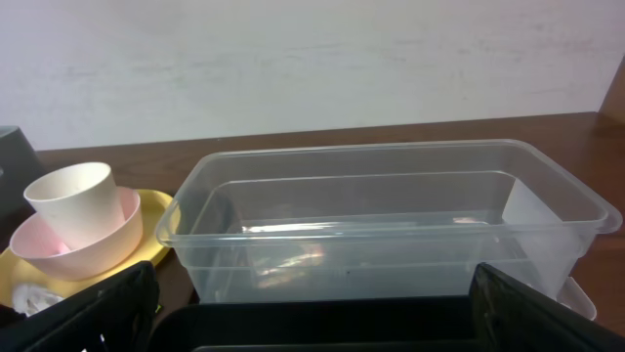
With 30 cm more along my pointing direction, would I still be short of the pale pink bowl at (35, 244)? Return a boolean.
false
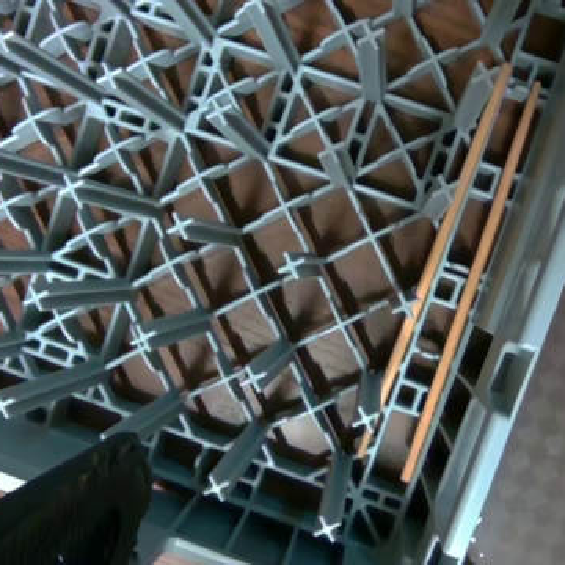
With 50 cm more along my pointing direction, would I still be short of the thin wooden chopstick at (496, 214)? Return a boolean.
false
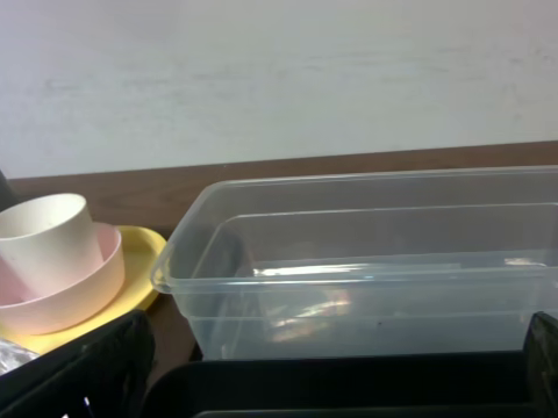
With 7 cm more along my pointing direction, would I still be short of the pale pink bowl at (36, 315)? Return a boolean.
true
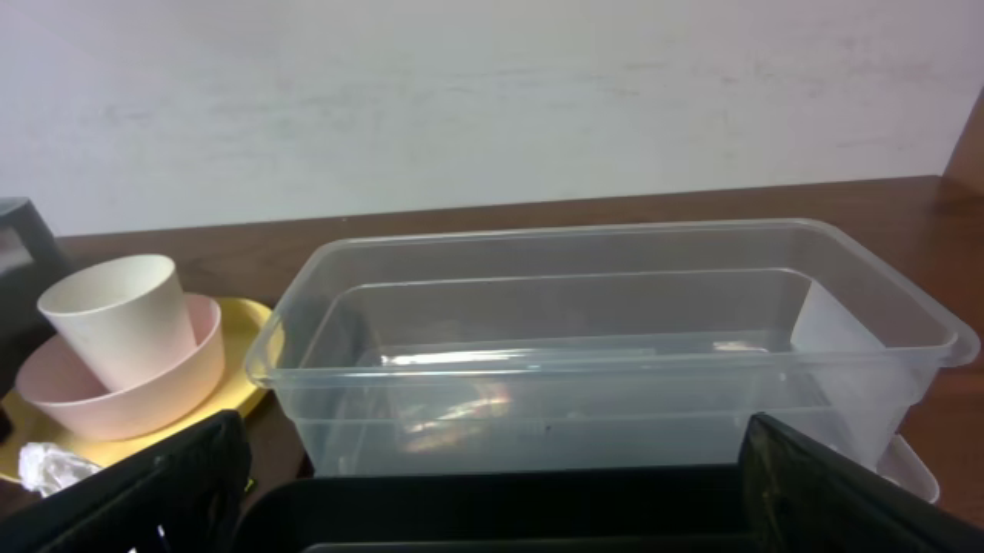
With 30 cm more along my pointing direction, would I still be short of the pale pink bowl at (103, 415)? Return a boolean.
false
